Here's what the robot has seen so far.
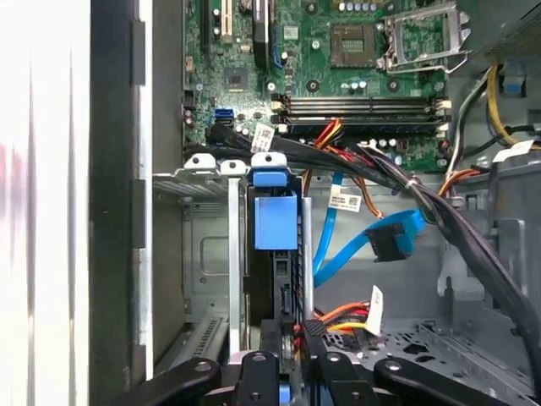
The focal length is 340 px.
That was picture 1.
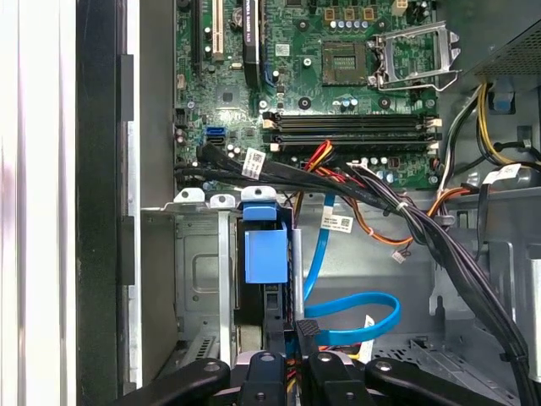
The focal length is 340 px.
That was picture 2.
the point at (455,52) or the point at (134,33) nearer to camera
the point at (134,33)
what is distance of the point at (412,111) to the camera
314 millimeters
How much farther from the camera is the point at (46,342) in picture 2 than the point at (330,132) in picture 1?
75 millimeters
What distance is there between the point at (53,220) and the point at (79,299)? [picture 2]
218 millimeters
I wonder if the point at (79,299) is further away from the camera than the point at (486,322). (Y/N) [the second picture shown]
N
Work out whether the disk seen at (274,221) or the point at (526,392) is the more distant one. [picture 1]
the point at (526,392)
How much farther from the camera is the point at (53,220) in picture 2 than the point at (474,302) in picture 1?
43 millimeters
